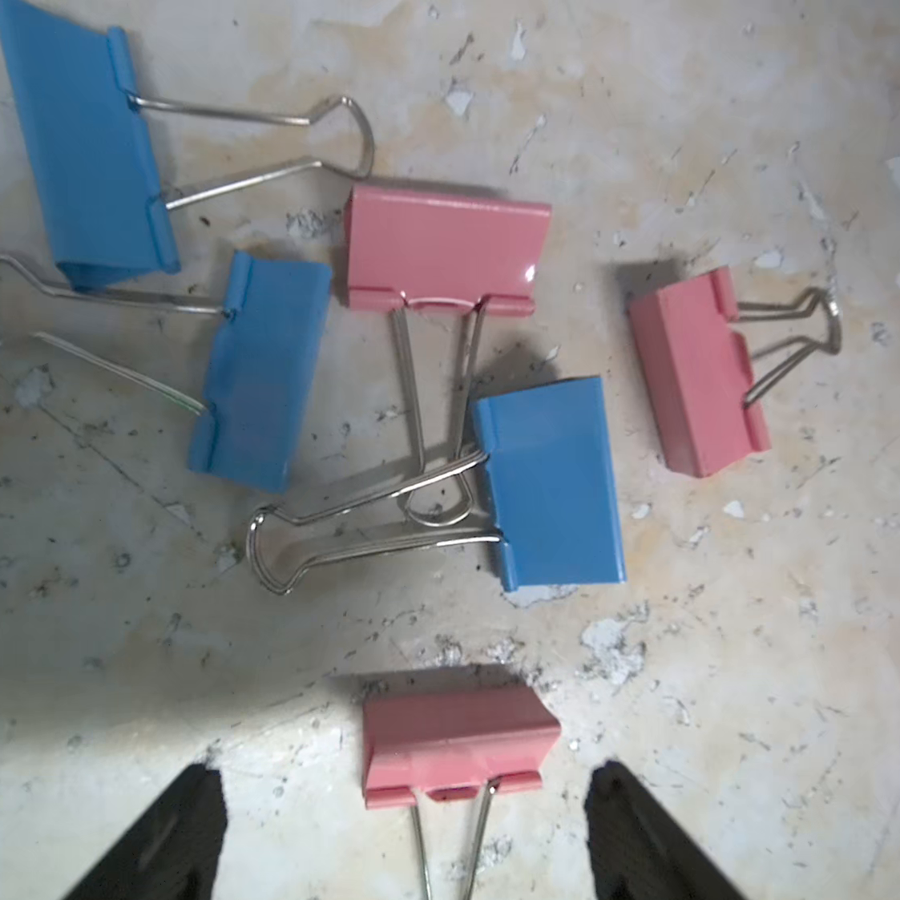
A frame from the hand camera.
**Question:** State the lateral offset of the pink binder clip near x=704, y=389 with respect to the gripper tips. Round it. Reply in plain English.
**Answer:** From here, 0.08 m to the right.

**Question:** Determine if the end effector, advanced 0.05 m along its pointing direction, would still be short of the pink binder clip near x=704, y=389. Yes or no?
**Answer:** Yes.

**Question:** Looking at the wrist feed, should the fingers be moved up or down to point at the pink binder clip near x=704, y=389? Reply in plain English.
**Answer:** Up, in the camera frame.

